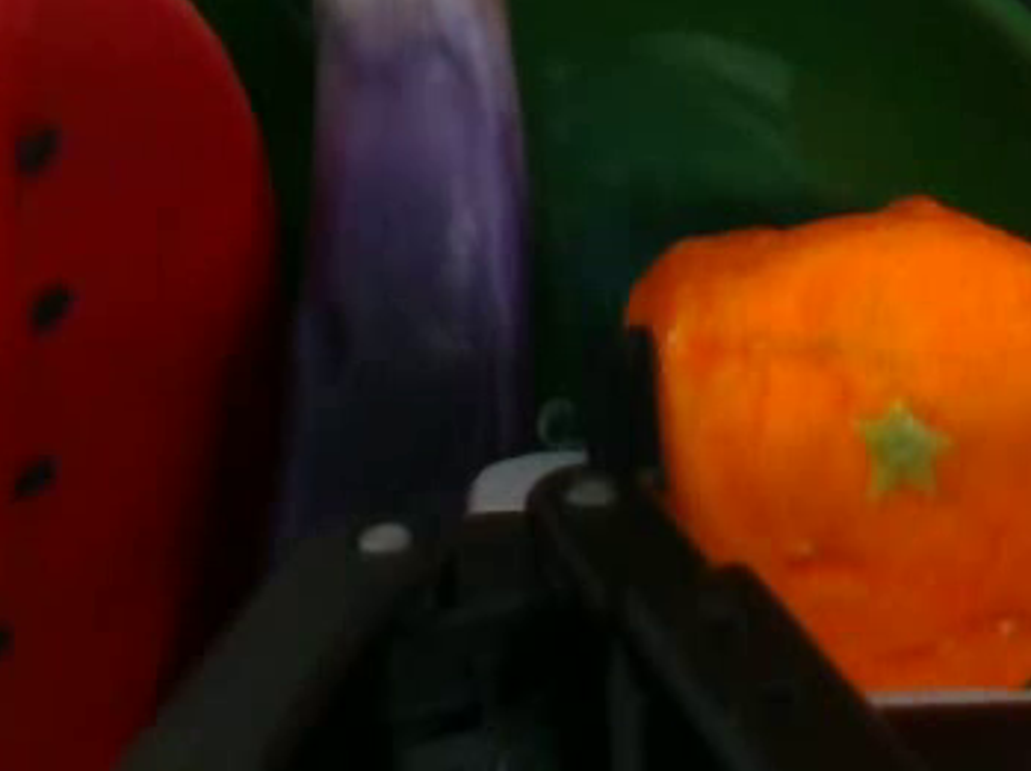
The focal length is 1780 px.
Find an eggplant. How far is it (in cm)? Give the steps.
Pixel: (412, 240)
Edges: (313, 151), (525, 166)
Size in pixels = sqrt((525 - 313)**2 + (166 - 151)**2) = 213 px
Real size ~ 2.4 cm
Depth = focal length * real size / size in pixels = 1780 * 2.4 / 213 = 20.1 cm
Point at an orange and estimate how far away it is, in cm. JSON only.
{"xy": [878, 477], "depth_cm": 17.8}
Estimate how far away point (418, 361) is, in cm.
20.0
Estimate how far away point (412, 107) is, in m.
0.200
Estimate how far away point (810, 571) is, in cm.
17.7
